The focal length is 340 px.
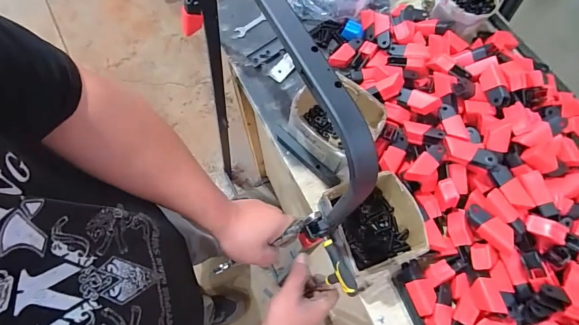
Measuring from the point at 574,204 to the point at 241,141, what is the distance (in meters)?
1.153

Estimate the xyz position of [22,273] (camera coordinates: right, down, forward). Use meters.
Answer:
(-0.173, 0.072, 0.223)

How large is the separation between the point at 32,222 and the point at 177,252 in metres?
0.242

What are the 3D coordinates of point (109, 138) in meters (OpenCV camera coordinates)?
(-0.184, -0.024, 0.350)

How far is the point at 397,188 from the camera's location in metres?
0.593

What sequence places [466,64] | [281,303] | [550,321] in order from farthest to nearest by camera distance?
[466,64] > [550,321] > [281,303]

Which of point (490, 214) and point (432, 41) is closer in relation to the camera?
point (490, 214)

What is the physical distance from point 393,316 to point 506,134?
36.5 centimetres

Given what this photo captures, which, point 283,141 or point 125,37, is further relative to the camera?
point 125,37

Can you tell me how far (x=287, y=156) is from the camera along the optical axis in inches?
26.88

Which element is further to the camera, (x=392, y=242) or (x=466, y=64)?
(x=466, y=64)

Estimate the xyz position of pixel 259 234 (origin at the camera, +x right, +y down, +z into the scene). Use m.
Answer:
(-0.041, 0.099, 0.471)

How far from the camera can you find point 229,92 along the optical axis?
163.0 centimetres

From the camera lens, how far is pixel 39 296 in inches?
9.15

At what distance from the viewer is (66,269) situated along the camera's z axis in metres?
0.253

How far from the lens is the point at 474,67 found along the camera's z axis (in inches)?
26.50

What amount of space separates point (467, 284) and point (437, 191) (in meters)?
0.160

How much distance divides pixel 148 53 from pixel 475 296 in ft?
5.665

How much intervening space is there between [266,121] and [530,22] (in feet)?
6.305

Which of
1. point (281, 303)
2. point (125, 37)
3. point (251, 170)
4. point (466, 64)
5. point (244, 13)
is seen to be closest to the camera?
point (281, 303)

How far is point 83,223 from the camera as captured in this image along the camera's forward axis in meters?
0.269

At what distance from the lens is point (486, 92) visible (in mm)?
639

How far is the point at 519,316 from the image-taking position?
559mm
